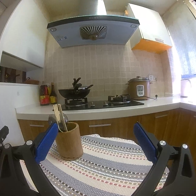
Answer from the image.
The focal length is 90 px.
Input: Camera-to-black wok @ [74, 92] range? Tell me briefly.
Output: Around 75.6 centimeters.
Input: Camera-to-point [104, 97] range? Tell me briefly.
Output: Around 117.8 centimeters.
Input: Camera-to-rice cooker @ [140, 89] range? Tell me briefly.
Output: Around 91.9 centimeters.
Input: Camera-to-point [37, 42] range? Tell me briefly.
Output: Around 83.4 centimeters.
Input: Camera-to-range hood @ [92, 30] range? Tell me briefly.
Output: Around 81.5 centimeters.
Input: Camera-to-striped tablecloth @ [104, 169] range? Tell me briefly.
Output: Around 23.6 centimeters.
